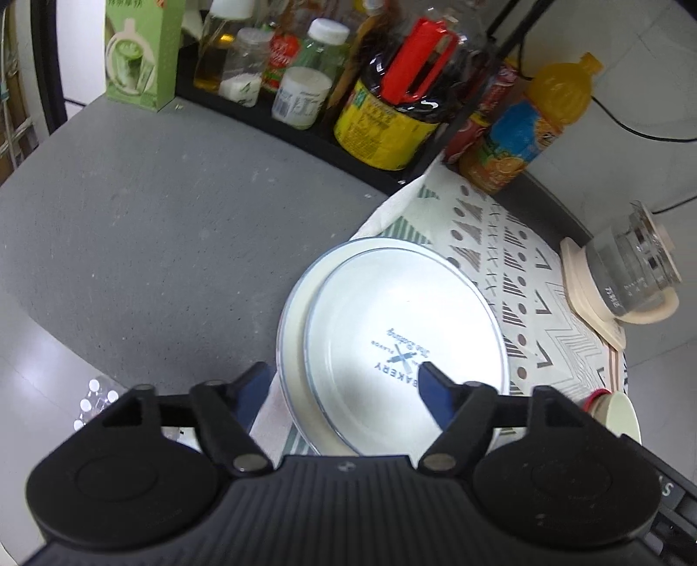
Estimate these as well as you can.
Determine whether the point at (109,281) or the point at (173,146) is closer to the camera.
The point at (109,281), I think.
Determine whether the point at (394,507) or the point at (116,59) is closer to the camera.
The point at (394,507), I think.
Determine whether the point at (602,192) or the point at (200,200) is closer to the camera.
The point at (200,200), I think.
